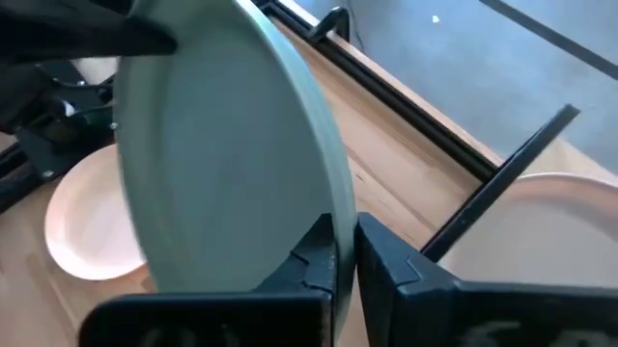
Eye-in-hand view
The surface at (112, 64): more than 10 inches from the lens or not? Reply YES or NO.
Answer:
YES
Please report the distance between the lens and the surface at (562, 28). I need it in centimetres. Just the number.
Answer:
154.1
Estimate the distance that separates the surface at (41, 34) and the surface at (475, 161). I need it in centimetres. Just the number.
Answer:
43.2
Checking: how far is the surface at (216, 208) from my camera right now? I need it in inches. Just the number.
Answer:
6.4
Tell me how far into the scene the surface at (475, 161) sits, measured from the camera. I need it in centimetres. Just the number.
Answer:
40.9
